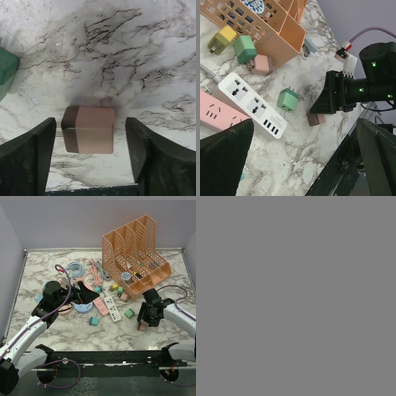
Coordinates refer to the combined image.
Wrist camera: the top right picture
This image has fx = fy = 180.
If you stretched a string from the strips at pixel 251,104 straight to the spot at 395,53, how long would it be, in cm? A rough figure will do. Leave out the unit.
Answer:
28
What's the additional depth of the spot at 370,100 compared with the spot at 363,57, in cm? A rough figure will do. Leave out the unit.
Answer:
6
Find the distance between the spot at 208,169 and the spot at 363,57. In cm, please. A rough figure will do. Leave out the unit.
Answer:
32
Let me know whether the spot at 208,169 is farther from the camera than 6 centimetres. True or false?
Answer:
True
